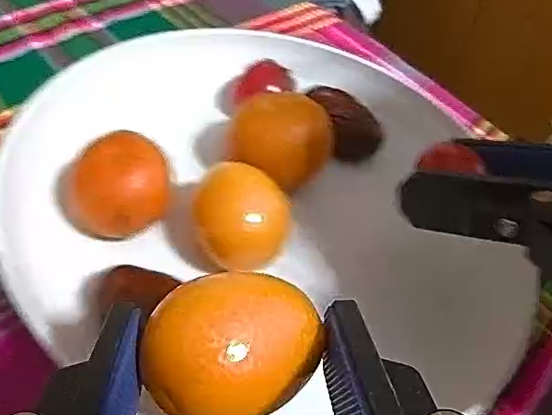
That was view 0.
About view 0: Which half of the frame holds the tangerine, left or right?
Left
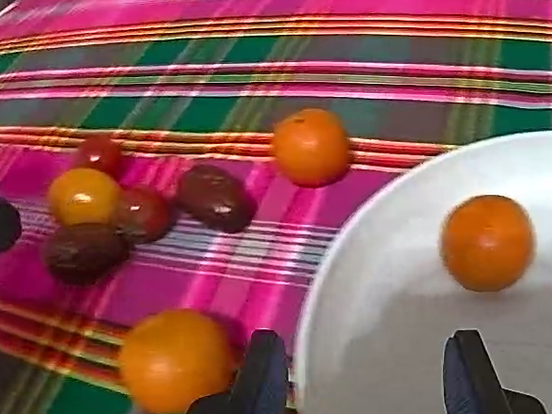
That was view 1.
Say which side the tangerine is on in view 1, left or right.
Right
